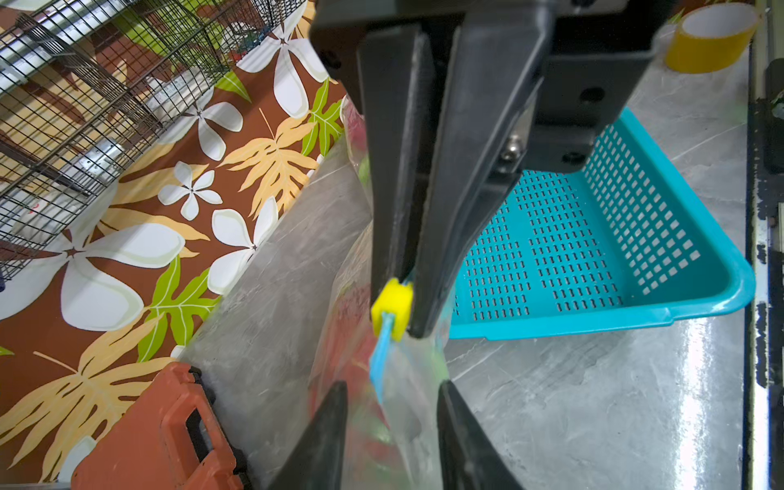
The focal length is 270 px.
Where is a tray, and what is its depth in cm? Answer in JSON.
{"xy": [594, 237], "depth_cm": 36.3}
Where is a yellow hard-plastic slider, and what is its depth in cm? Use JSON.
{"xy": [392, 307], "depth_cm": 7.5}
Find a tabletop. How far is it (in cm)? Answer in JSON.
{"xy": [594, 403], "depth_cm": 28.2}
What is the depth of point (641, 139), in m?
0.298
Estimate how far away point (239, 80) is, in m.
0.529
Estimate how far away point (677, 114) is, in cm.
41.6
